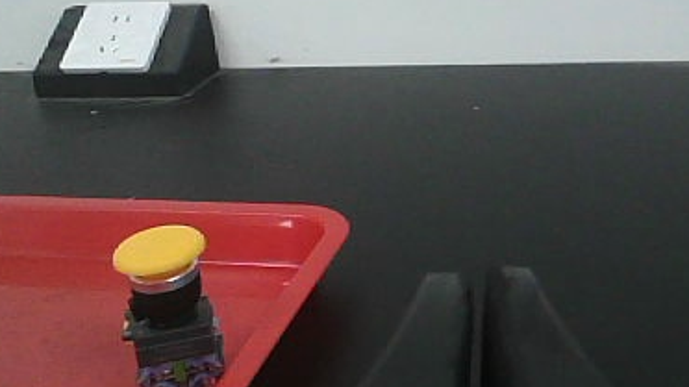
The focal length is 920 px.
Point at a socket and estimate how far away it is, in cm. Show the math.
Location: (121, 49)
Endpoints: (71, 37), (160, 37)
Size in pixels = 160 − 71 = 89 px
True size ≈ 8.9 cm
Depth = focal length × true size ÷ size in pixels = 920 × 8.9 ÷ 89 = 92.0 cm
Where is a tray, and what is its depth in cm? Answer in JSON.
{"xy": [263, 326], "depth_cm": 42.2}
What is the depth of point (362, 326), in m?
0.474
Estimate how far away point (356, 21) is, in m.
0.904
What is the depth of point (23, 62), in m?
0.969
